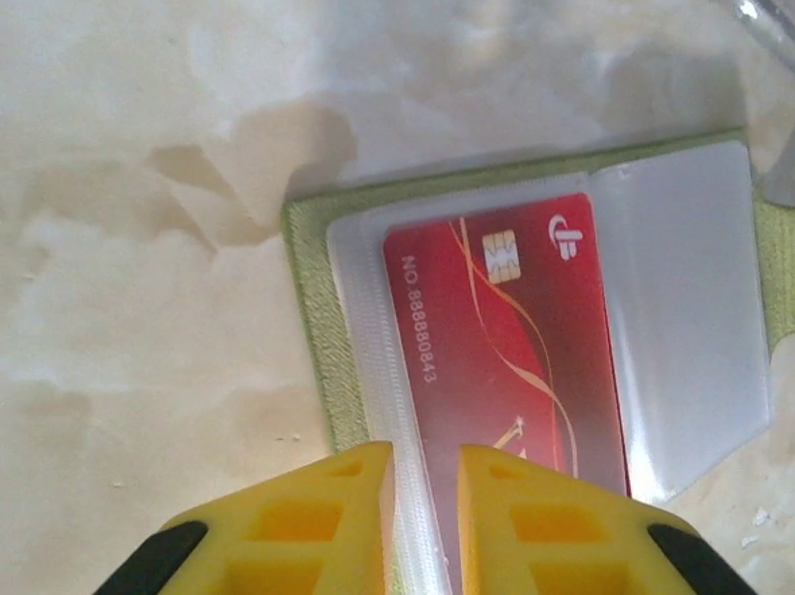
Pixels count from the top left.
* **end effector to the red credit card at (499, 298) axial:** 3.5 cm
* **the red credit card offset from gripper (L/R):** 1.6 cm right
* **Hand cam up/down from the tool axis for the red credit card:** up
